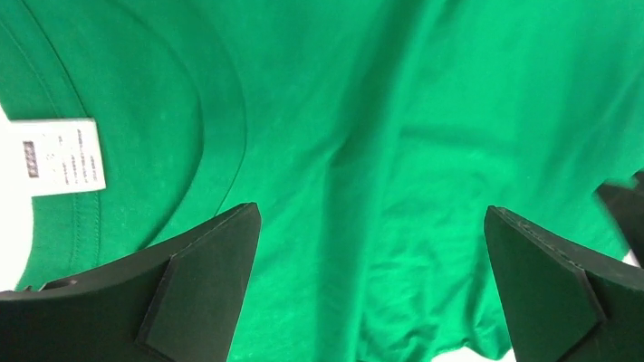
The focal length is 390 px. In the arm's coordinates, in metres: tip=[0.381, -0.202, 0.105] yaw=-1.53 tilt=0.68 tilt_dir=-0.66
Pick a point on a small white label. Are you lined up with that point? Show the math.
Small white label: at (57, 156)
Spot straight below the gripper: (302, 147)
Error right in the image ~ -0.108 m
Error up in the image ~ 0.013 m (measured in the arm's xy plane; from this camera angle, the point appears below the landing spot)
Image right, in the arm's axes = (cos(yaw), sin(yaw)) = (cos(-1.53), sin(-1.53)) = (0.041, -0.999)
Image up, in the arm's axes = (-sin(yaw), cos(yaw)) = (0.999, 0.041)
Move = error right * image right + error up * image up = -0.108 * (0.041, -0.999) + 0.013 * (0.999, 0.041) = (0.009, 0.108) m
Goal = tip + move = (0.381, -0.202) + (0.009, 0.108) = (0.390, -0.094) m
Length of the move = sqrt(0.009**2 + 0.108**2) = 0.108 m
Lined up (within 0.02 m)? 0.108 >= 0.02, so no
